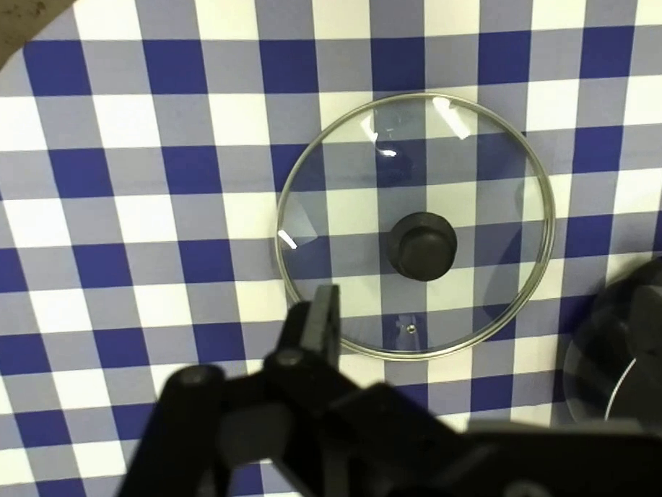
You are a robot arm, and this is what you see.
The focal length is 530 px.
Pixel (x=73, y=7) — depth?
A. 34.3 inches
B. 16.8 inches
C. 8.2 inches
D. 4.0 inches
B

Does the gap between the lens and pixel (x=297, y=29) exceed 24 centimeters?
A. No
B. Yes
B

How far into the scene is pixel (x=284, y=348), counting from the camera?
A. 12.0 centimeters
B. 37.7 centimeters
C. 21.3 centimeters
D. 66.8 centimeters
A

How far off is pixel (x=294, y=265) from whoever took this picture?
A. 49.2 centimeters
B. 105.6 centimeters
A

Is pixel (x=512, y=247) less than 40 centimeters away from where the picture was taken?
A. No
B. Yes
A

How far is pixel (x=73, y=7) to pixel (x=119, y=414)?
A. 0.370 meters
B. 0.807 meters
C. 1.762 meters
A

